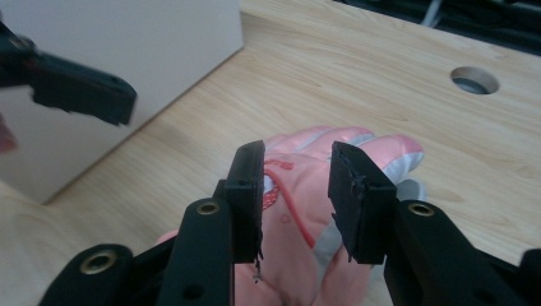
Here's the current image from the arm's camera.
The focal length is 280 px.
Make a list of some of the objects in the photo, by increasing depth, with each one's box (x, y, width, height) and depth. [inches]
pink glove: [235, 126, 189, 180], 4.6 in
white box: [0, 0, 242, 203], 10.4 in

